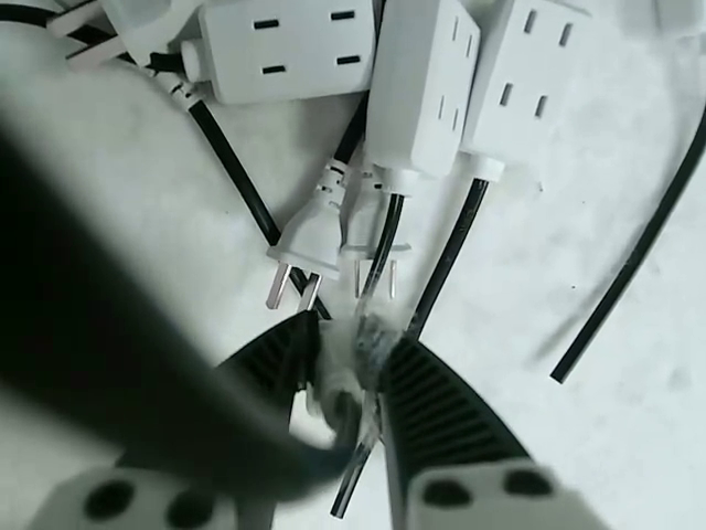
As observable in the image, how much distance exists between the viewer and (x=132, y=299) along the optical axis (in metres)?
0.17

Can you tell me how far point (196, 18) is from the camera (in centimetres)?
14.4

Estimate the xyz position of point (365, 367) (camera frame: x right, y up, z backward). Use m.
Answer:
(0.004, -0.026, -0.117)

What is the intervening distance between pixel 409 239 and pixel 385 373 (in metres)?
0.07

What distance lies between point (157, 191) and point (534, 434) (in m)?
0.17

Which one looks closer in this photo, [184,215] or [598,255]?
[184,215]

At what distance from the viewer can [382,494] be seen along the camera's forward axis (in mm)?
197

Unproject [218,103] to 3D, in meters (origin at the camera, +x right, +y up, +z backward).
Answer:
(-0.042, 0.050, -0.163)

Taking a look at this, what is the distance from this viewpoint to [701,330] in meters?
0.20

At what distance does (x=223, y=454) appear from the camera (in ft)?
0.28

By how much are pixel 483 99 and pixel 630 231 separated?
0.272 feet

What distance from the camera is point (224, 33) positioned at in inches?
5.56

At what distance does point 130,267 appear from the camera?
0.17 m

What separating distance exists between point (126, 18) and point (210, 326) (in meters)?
0.10

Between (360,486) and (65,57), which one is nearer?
(65,57)

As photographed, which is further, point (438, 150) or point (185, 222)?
point (185, 222)

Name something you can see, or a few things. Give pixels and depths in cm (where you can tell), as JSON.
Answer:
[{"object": "moulded white two-prong plug", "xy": [312, 237], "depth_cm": 16.1}, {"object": "thin black cord", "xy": [381, 258]}]

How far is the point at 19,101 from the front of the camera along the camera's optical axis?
157 mm
